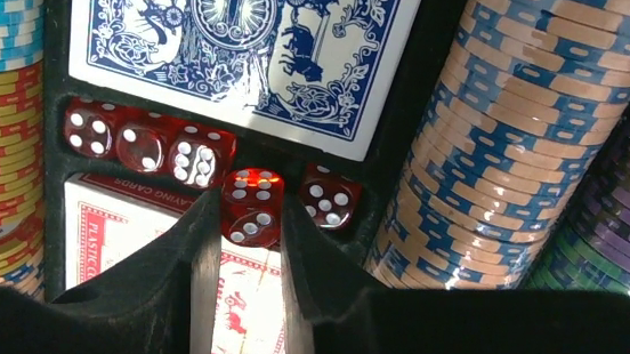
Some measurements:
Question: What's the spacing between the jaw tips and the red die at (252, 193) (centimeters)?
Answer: 0.8 cm

